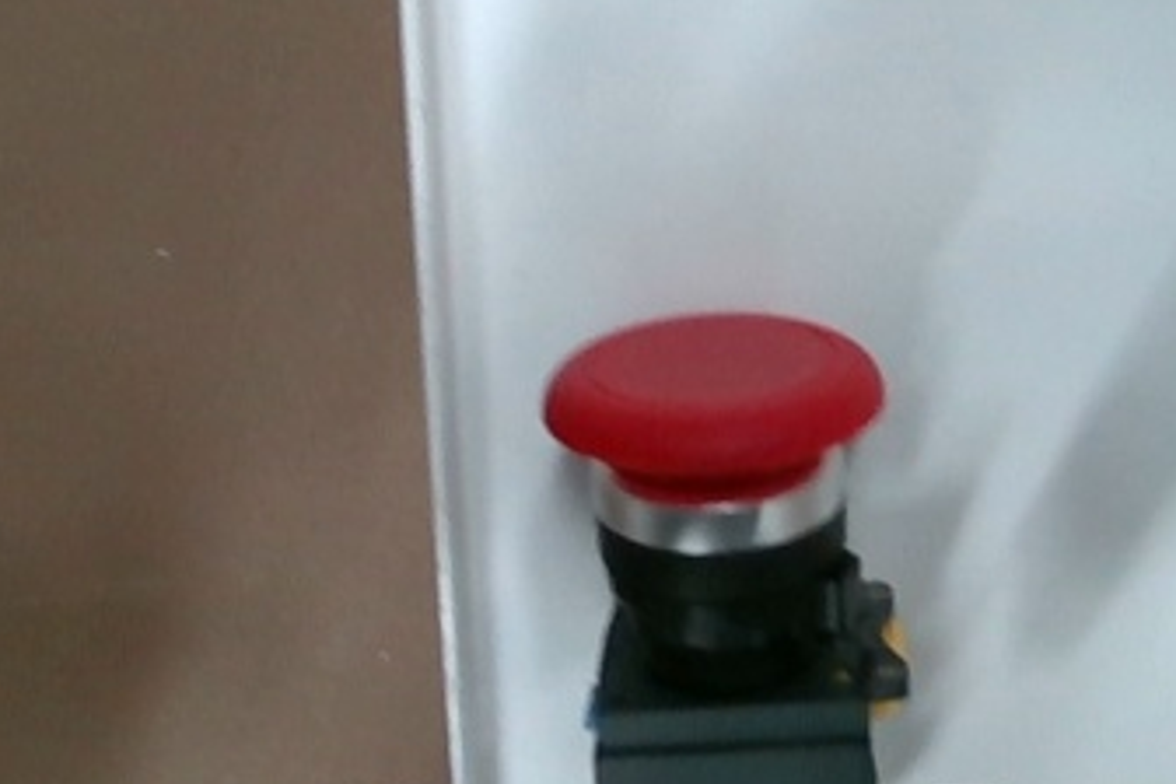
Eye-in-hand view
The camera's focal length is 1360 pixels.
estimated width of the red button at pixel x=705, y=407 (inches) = 1.9
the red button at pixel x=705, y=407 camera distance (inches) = 7.3
